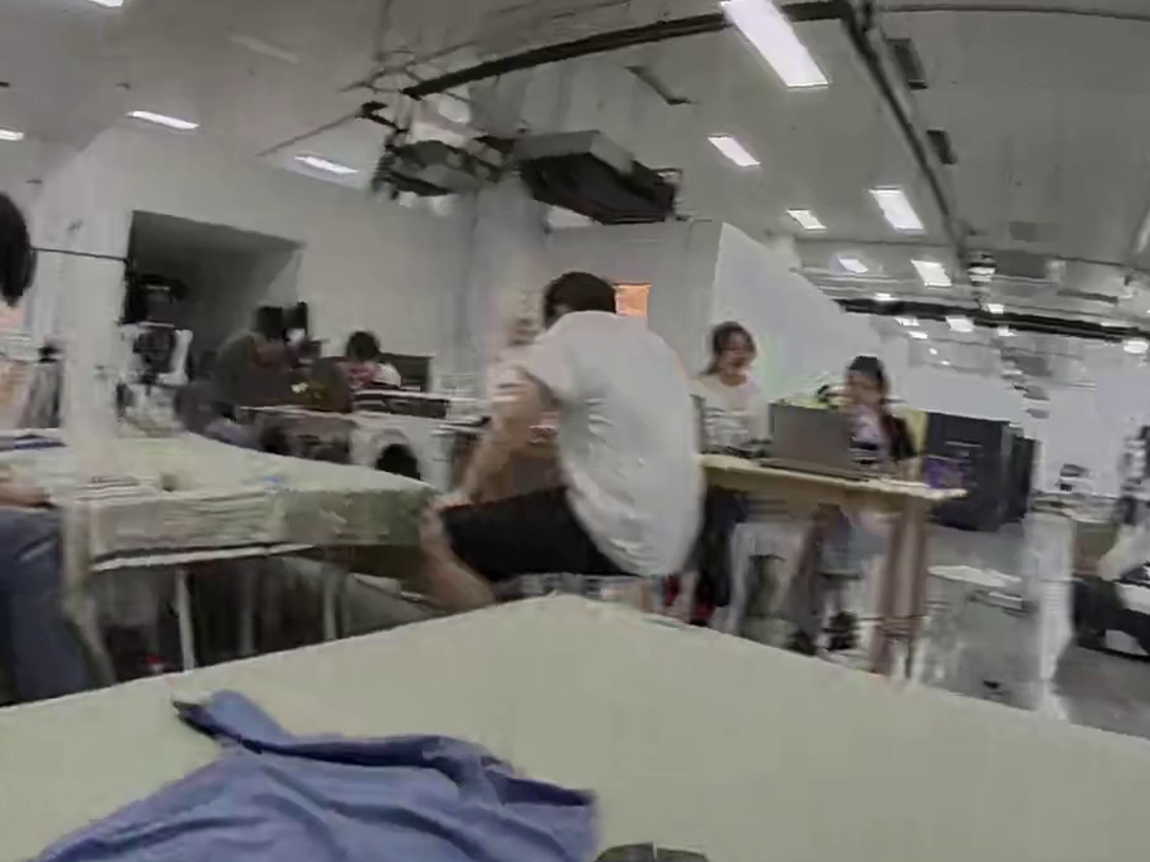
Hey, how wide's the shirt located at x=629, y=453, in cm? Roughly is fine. 35 cm
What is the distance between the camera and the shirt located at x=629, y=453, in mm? 1704 mm
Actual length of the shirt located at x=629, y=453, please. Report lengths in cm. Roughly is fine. 69 cm
